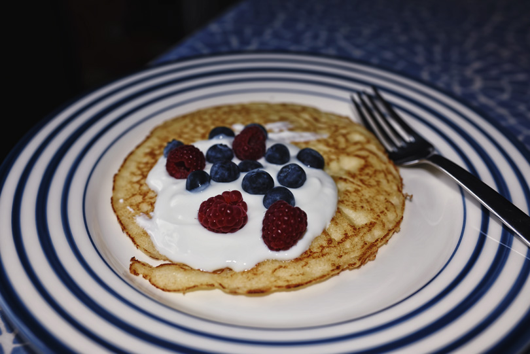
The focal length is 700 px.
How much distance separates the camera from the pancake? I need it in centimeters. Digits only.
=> 30.7
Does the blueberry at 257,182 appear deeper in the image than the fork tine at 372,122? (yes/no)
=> No.
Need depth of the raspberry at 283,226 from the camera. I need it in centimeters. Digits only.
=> 28.9
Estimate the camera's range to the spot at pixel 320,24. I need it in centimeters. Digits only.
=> 50.5
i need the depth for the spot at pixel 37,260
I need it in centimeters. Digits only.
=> 27.8
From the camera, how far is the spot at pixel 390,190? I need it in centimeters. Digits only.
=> 33.9
